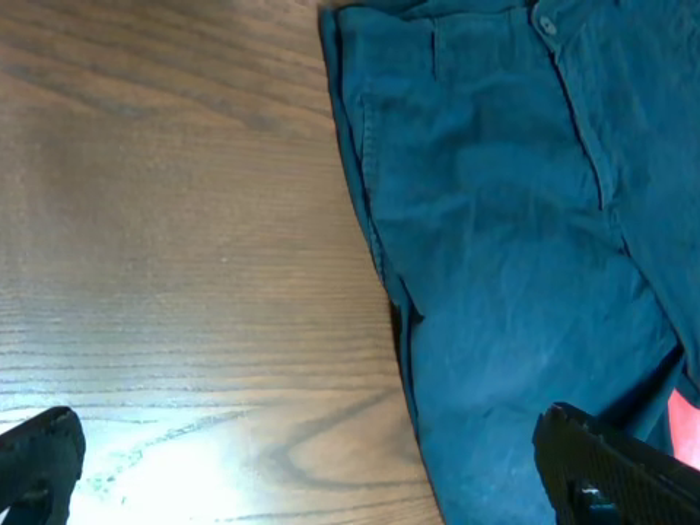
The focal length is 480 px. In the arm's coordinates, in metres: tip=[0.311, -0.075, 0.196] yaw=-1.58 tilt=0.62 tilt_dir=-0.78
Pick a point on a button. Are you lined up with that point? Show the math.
Button: at (550, 29)
Going straight down, the gripper lands at: (153, 308)
Error right in the picture ~ 0.298 m
Error up in the picture ~ 0.214 m
Picture right, in the arm's axes = (cos(yaw), sin(yaw)) = (cos(-1.58), sin(-1.58)) = (-0.009, -1.000)
Picture up, in the arm's axes = (-sin(yaw), cos(yaw)) = (1.000, -0.009)
Move = error right * picture right + error up * picture up = 0.298 * (-0.009, -1.000) + 0.214 * (1.000, -0.009) = (0.211, -0.300) m
Goal = tip + move = (0.311, -0.075) + (0.211, -0.300) = (0.522, -0.375) m
Distance to move = sqrt(0.211**2 + (-0.300)**2) = 0.367 m
Lined up (within 0.02 m)? 0.367 >= 0.02, so no
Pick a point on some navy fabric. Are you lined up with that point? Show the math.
Navy fabric: at (554, 123)
Going straight down, the gripper lands at: (153, 308)
Error right in the picture ~ 0.307 m
Error up in the picture ~ 0.140 m
Picture right, in the arm's axes = (cos(yaw), sin(yaw)) = (cos(-1.58), sin(-1.58)) = (-0.009, -1.000)
Picture up, in the arm's axes = (-sin(yaw), cos(yaw)) = (1.000, -0.009)
Move = error right * picture right + error up * picture up = 0.307 * (-0.009, -1.000) + 0.140 * (1.000, -0.009) = (0.137, -0.308) m
Goal = tip + move = (0.311, -0.075) + (0.137, -0.308) = (0.448, -0.383) m
Distance to move = sqrt(0.137**2 + (-0.308)**2) = 0.337 m
Lined up (within 0.02 m)? 0.337 >= 0.02, so no
